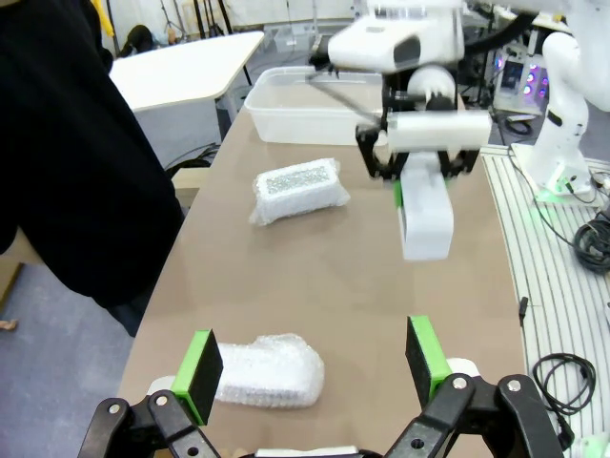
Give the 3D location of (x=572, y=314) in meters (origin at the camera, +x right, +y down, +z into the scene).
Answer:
(0.559, 0.168, 0.568)

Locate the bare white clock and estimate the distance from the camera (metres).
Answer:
(426, 215), 0.325 metres

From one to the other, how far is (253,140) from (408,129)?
0.610 meters

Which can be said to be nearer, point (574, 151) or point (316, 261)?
point (316, 261)

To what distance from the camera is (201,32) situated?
334.3 cm

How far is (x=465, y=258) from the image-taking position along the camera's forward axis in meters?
0.536

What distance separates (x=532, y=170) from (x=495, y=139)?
1497mm

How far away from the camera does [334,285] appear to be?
530 mm

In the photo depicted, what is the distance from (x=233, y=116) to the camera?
1337 millimetres

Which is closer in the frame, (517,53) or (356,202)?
(356,202)

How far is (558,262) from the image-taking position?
0.649m

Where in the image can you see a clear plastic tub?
(305, 109)

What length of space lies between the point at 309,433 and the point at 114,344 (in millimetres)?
1488

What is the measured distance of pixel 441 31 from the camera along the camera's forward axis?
9.21 inches

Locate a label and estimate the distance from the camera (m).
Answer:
[297, 189], 0.588 m

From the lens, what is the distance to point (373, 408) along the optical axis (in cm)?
40.7

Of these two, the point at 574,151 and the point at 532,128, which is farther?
the point at 532,128

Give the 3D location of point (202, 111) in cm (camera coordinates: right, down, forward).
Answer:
(-86.7, -101.4, 264.0)

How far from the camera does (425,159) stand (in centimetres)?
35.6

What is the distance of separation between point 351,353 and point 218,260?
0.272 m
